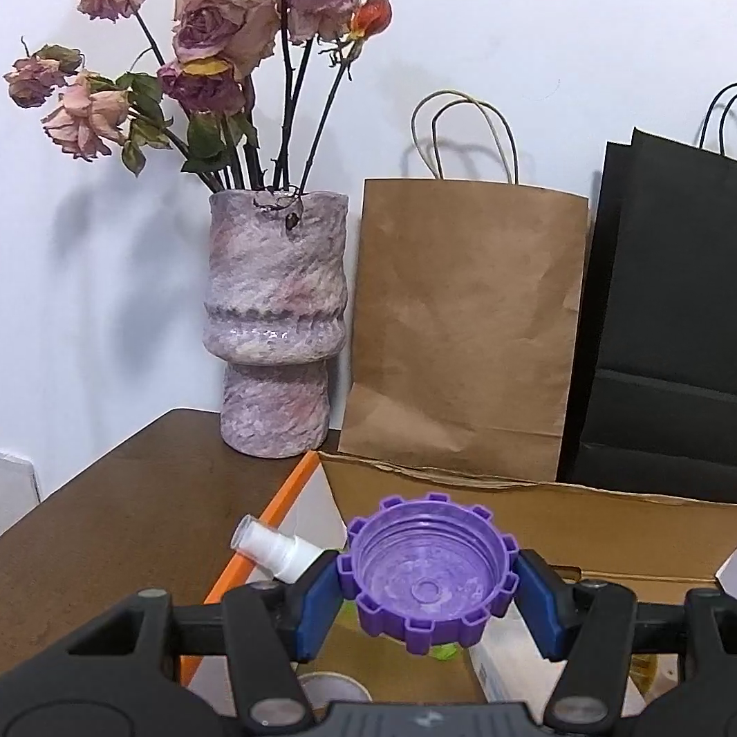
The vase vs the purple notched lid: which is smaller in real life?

The purple notched lid.

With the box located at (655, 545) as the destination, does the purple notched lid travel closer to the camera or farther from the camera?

Farther.

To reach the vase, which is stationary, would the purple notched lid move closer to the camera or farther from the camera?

Farther.

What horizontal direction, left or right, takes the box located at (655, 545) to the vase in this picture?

Left.

